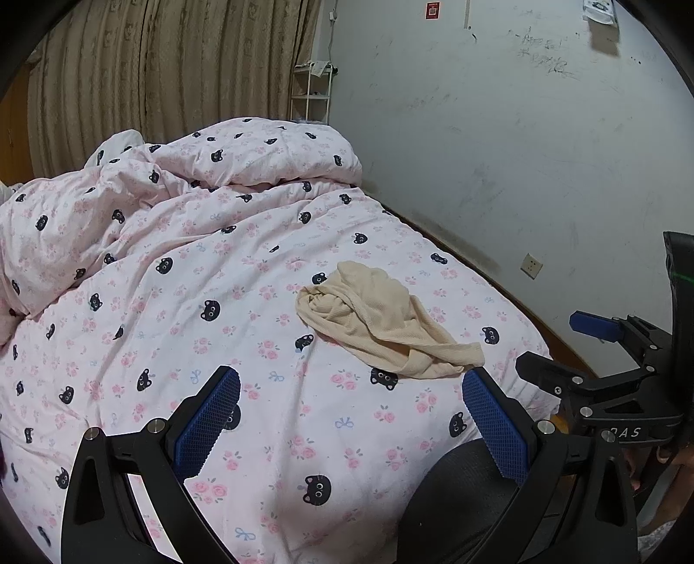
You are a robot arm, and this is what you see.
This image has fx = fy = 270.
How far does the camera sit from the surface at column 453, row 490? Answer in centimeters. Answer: 19.0
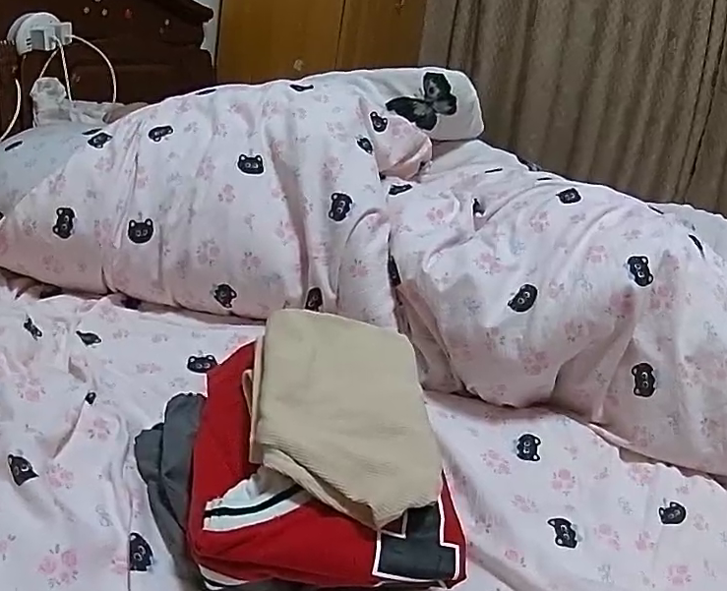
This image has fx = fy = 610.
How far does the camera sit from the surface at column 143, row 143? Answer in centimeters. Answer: 68.8
